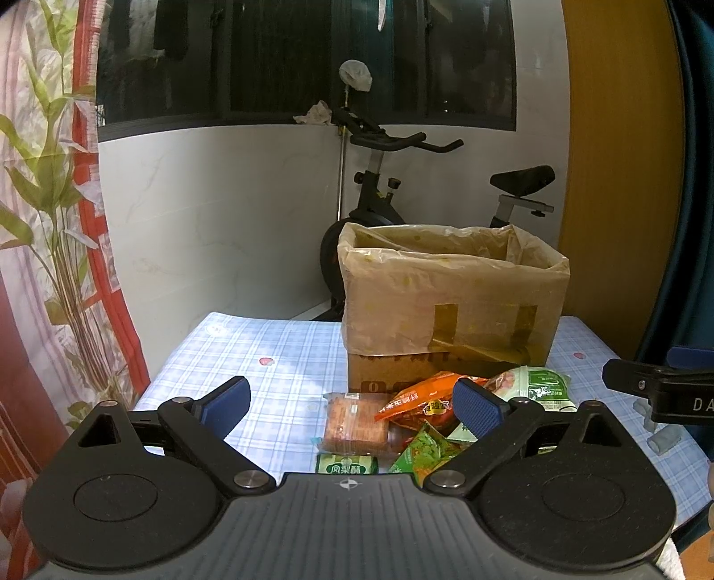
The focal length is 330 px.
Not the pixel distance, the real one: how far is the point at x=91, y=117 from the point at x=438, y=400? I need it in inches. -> about 34.8 inches
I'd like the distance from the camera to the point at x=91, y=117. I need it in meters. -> about 0.503 meters
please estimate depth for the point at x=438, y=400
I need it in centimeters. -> about 36.3 centimeters
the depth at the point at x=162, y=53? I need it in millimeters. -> about 917 millimeters
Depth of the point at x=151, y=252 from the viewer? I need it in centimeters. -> about 105.2 centimeters
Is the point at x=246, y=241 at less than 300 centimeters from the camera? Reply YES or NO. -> YES
